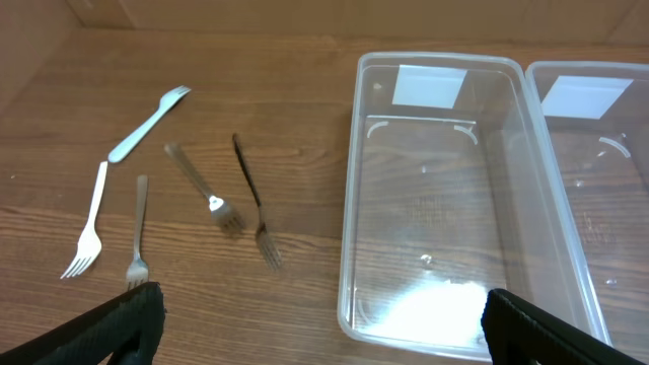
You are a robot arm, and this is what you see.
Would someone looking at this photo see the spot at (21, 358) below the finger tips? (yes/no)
yes
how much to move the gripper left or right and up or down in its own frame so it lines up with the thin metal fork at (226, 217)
11.6 cm left; 13.4 cm down
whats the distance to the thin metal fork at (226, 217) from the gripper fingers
31.5 cm
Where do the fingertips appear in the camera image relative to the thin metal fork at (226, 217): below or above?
below
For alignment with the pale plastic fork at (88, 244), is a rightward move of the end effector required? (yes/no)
no
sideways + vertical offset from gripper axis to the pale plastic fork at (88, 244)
27.4 cm left; 15.8 cm down
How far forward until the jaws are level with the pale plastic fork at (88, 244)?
23.7 cm
